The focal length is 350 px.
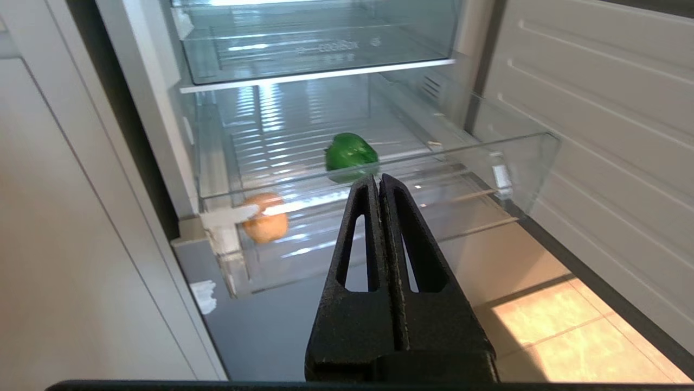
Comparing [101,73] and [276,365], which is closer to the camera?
[101,73]

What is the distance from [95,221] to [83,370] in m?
0.426

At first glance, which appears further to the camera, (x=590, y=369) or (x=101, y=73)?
(x=590, y=369)

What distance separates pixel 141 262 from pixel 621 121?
0.788 m

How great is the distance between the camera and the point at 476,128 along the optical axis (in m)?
0.637

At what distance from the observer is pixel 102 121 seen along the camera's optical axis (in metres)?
0.508

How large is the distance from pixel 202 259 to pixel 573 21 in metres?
0.641

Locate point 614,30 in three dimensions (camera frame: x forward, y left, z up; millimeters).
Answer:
(386, -294, 181)

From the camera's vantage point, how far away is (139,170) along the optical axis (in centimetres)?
57.5

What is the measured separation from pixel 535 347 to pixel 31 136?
59.02 inches

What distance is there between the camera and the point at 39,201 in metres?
0.543

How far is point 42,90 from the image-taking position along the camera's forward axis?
46.3 cm

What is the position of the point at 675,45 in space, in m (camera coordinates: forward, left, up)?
(0.341, -0.318, 0.145)

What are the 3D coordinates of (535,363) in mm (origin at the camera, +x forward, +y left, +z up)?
(1221, -658, -585)

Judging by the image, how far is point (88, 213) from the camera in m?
0.581

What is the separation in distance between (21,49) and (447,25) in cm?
60.5

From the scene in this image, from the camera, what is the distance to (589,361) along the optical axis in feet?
4.015

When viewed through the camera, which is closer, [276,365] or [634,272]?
[634,272]

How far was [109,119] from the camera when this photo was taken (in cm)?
51.2

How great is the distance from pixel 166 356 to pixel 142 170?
1.702ft

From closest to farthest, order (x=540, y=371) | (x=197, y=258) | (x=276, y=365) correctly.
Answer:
(x=197, y=258) < (x=276, y=365) < (x=540, y=371)

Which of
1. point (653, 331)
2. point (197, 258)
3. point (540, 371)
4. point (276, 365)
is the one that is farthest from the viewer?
point (540, 371)

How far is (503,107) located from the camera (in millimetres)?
560
